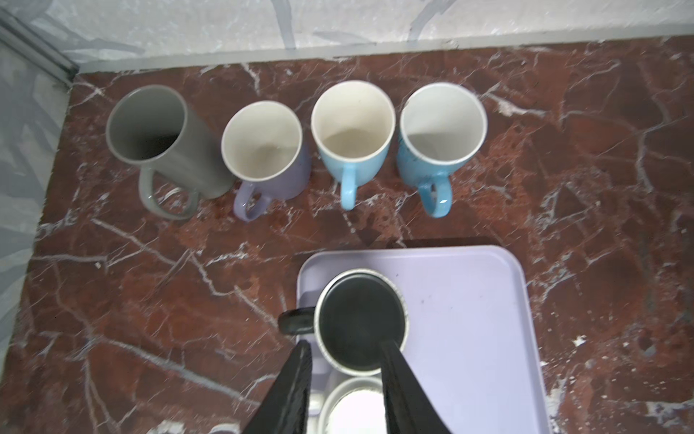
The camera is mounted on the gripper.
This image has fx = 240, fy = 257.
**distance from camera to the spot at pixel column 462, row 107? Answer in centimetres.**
24.7 centimeters.

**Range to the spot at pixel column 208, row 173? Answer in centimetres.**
28.6 centimeters.

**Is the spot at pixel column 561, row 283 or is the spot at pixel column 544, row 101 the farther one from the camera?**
The spot at pixel column 544, row 101.

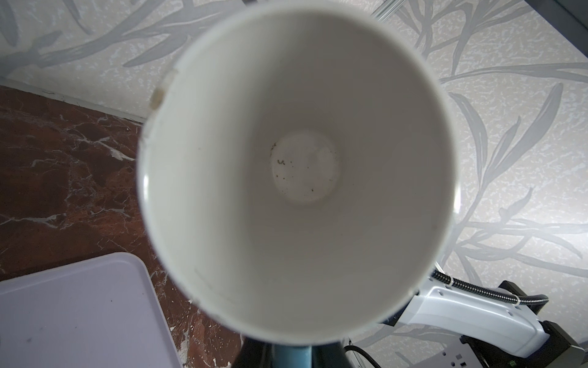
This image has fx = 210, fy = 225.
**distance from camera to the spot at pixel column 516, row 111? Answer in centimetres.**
57.0 centimeters.

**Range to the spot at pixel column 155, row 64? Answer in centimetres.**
45.1 centimeters.

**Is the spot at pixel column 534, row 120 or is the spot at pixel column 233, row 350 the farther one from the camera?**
The spot at pixel column 534, row 120.

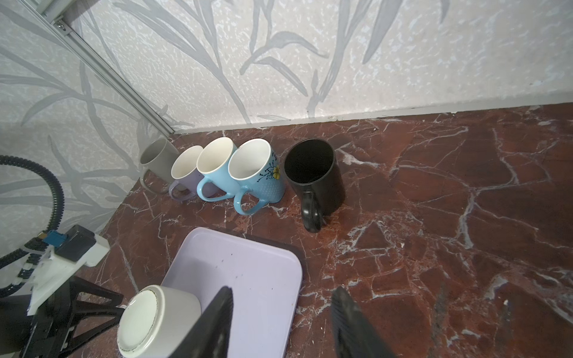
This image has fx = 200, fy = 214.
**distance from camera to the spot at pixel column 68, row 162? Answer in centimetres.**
57.9 centimeters.

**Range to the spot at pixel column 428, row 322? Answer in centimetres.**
22.8 centimeters.

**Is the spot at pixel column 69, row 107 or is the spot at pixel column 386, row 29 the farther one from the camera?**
The spot at pixel column 69, row 107.

